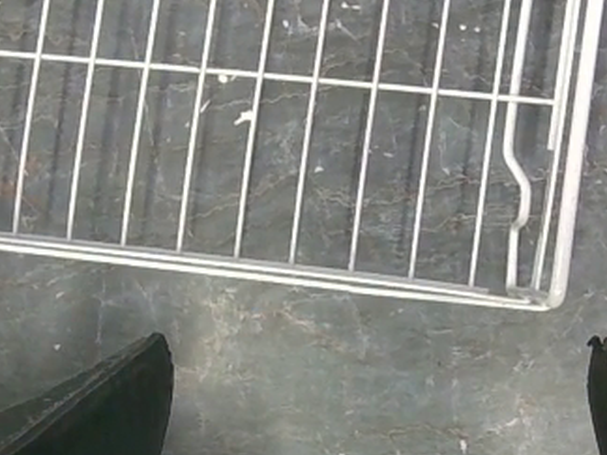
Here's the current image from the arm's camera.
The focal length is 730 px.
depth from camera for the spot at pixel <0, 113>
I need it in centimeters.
I'd estimate 41.2 cm.
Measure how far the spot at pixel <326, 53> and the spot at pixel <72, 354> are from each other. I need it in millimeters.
It comes to 205 mm.
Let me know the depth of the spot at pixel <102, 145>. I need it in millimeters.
Around 399 mm.
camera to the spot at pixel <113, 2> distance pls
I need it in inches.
Its depth is about 15.9 in.
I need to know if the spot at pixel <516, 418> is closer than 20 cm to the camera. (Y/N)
N
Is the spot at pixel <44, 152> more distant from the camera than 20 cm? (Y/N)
Y
